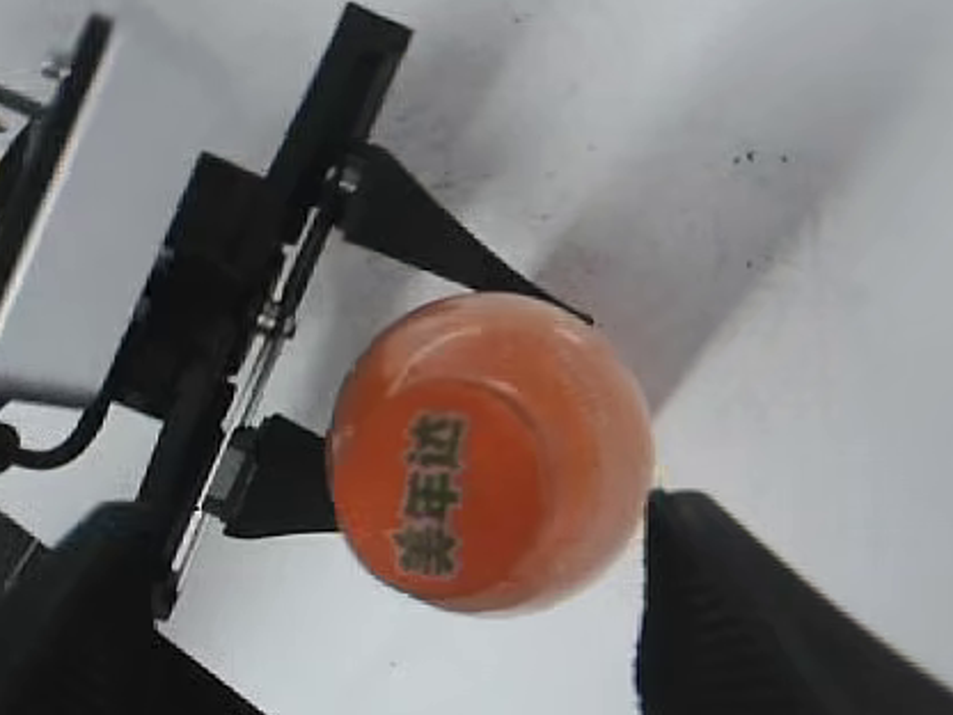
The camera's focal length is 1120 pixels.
Can you tell how far the cap is from the camera? In cm, please.
15.4
Left of the end effector or right of it, where's the cap?
right
